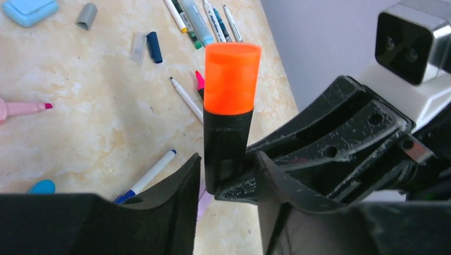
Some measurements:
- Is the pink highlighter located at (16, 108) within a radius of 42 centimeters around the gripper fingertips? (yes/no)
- Yes.
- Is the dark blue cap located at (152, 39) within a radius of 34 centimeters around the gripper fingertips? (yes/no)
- Yes.
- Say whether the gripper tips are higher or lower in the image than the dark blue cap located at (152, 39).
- Lower.
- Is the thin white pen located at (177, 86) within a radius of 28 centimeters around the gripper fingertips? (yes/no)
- Yes.
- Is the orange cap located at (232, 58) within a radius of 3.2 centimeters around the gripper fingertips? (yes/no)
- No.
